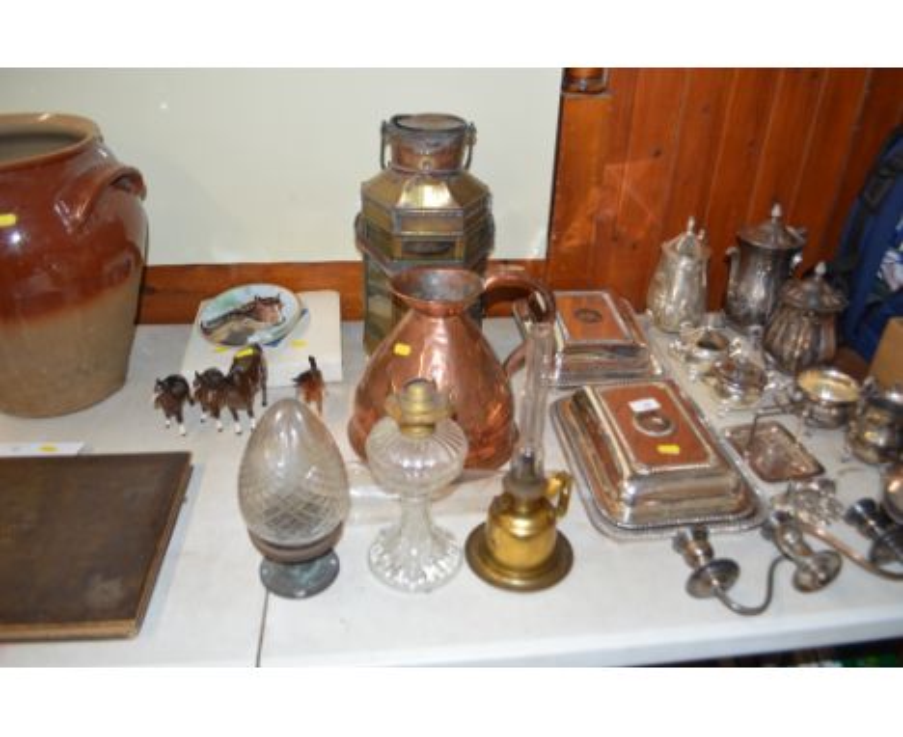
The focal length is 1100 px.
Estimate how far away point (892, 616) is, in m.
1.334
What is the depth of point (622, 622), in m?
1.324
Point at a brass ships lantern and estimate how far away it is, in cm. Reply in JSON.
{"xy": [421, 211], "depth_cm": 156.8}
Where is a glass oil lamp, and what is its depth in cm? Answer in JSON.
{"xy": [527, 496], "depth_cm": 132.3}
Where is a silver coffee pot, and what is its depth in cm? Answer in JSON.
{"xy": [761, 269], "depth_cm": 178.9}
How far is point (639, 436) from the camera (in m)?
1.498
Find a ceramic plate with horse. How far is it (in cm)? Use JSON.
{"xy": [251, 315], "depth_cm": 171.4}
